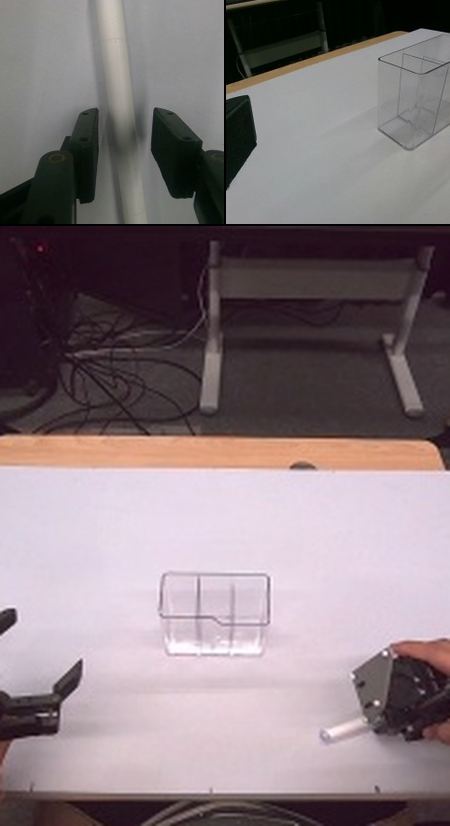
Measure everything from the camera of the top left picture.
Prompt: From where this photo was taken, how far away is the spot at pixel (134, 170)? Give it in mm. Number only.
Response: 117

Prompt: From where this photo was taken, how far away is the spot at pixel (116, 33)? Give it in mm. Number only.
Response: 103

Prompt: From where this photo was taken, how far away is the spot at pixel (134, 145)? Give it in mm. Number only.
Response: 115

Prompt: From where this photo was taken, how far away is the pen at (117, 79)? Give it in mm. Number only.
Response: 107

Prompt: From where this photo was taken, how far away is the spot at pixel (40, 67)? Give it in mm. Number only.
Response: 103

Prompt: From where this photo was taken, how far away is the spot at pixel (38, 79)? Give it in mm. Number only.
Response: 104

